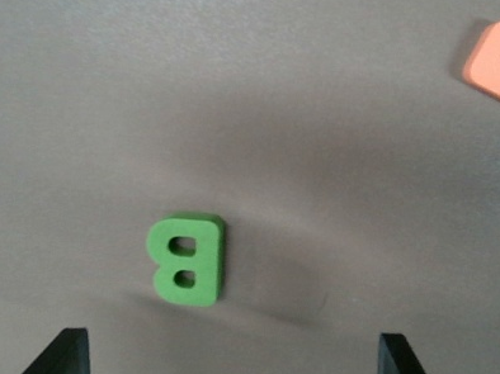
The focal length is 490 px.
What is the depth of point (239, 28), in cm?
15.8
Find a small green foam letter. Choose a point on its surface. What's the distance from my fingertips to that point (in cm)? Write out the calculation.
Where the fingertips would meet: at (234, 355), depth ≈ 16.4 cm
Small green foam letter: at (183, 241), depth ≈ 17.2 cm
Forward = object depth − fingertip depth = 17.2 − 16.4 = 0.8 cm
Right of the fingertips ≈ -1.8 cm
Down from the fingertips ≈ -3.7 cm
Distance = √(forward² + right² + down²) = √(0.8² + (-1.8)² + (-3.7)²) = 4.2 cm
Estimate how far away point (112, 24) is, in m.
0.16
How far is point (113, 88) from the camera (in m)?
0.17
